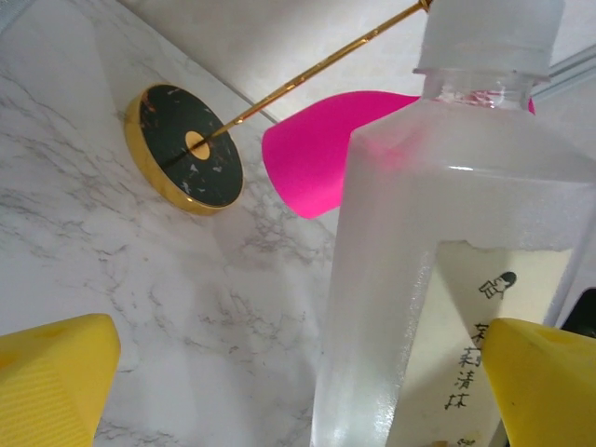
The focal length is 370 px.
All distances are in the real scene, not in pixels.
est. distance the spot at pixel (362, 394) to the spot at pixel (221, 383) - 26.8 cm.
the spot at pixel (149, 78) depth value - 41.5 cm.
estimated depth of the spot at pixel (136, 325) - 28.9 cm.
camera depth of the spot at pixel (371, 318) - 9.7 cm.
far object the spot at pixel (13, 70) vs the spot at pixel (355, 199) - The spot at pixel (13, 70).
